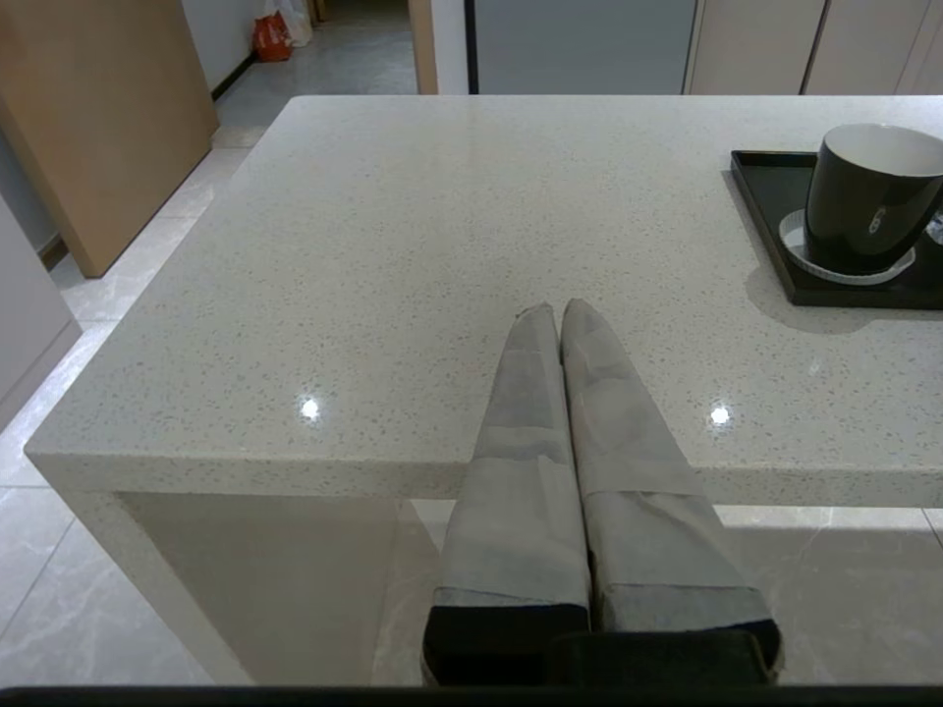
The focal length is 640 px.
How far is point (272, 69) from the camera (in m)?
3.398
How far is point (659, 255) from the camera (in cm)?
54.0
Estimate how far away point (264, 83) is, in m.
3.236
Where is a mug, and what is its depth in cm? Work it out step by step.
Location: (870, 195)
Edges: (855, 274), (899, 127)
Apparent size = sqrt((899 - 855)**2 + (274 - 127)**2) = 153 px
True size ~ 11.4 cm
Distance from the camera = focal length * true size / apparent size = 640 * 11.4 / 153 = 47.7 cm
